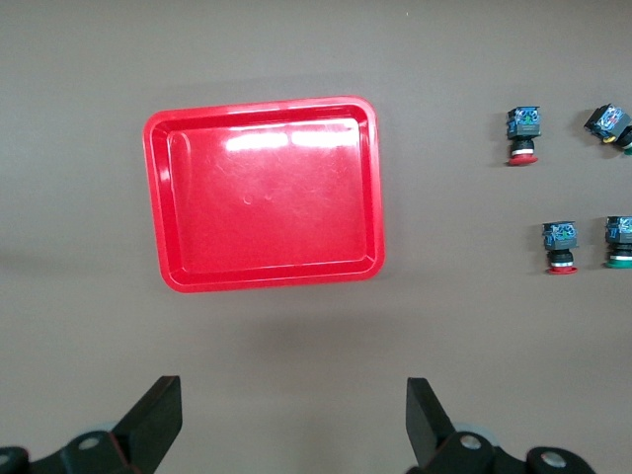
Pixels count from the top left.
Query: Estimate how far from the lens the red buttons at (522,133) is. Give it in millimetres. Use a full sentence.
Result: Seen from the camera, the red buttons at (522,133) lie at a depth of 541 mm.
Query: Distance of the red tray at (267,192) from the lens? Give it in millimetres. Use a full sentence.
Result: The camera is separated from the red tray at (267,192) by 575 mm.
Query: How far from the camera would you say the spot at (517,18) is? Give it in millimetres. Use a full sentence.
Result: The spot at (517,18) appears at a camera distance of 545 mm.
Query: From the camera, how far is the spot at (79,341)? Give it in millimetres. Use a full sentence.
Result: The picture puts the spot at (79,341) at a depth of 610 mm.
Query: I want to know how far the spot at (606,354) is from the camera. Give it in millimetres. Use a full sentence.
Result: From where the picture was taken, the spot at (606,354) is about 612 mm away.
